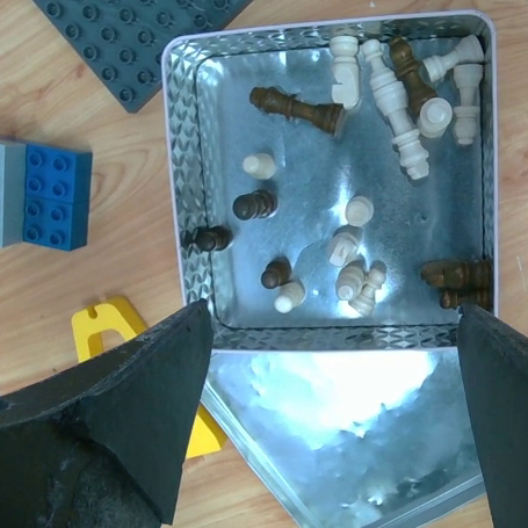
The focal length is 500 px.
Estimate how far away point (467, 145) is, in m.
0.292
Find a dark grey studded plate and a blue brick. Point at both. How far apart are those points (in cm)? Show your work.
Dark grey studded plate: pixel (118, 26), depth ≈ 29.9 cm
Blue brick: pixel (57, 219), depth ≈ 31.9 cm
Gap in the image plane ≈ 12.4 cm
Depth gap = 31.9 - 29.9 = 2.0 cm
Total distance = √(gap in the image plane² + depth gap²) = √(12.4² + 2.0²) = 12.6 cm
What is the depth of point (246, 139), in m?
0.312
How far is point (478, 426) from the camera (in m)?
0.128
